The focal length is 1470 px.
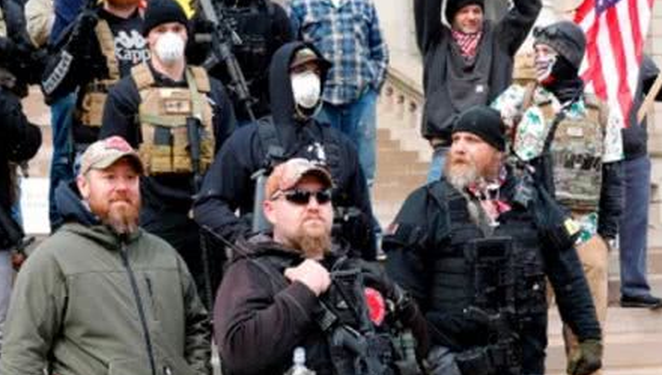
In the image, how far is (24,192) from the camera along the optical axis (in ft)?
30.0

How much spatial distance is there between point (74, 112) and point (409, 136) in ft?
33.4

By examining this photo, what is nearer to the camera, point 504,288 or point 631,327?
point 504,288

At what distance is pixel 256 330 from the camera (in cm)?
491

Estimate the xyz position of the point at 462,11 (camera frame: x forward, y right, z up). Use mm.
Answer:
(8744, 776, 1040)

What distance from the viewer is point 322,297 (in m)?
5.02

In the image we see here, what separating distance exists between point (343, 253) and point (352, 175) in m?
1.56

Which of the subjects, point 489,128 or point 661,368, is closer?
point 489,128

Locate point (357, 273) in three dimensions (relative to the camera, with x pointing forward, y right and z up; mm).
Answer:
(5110, 91, -298)

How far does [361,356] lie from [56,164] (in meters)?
3.61

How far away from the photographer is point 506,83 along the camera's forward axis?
346 inches

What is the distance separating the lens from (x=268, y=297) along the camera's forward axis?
505 cm

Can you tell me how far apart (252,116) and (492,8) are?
853 cm

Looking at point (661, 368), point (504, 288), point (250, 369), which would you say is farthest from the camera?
point (661, 368)

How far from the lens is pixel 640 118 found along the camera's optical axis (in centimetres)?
1004

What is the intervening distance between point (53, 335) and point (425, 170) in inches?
459

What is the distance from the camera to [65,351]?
5.22 meters

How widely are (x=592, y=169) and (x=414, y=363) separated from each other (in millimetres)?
3280

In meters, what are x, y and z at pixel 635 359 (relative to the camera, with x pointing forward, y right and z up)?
(9.38, 1.91, -1.08)

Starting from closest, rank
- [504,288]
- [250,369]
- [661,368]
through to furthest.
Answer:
[250,369] < [504,288] < [661,368]

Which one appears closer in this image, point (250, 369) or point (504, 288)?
point (250, 369)

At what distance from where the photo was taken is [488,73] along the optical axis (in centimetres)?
875

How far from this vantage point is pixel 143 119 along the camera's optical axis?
6.98 m
